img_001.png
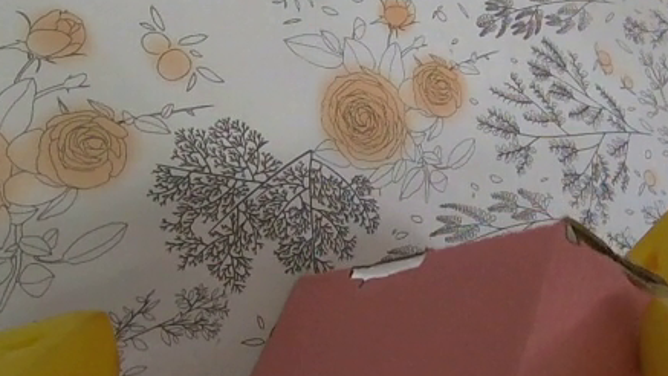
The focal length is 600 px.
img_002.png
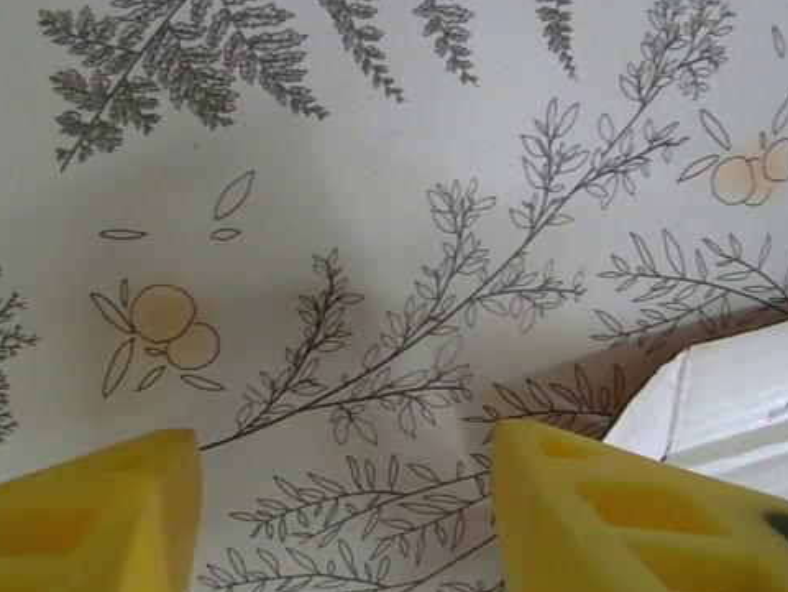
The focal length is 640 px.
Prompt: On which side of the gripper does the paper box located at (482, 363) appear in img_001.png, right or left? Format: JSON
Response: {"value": "right"}

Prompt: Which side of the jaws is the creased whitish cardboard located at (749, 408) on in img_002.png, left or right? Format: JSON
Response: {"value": "right"}

